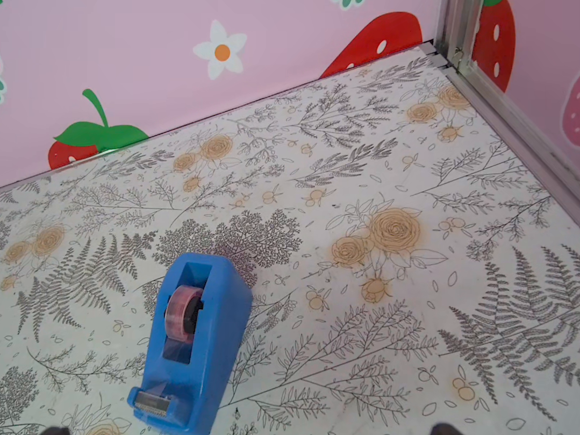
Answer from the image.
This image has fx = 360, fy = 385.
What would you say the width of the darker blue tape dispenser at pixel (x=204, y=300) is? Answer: About 6.5 centimeters.
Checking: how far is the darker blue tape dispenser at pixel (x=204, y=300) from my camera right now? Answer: About 25.4 centimeters.
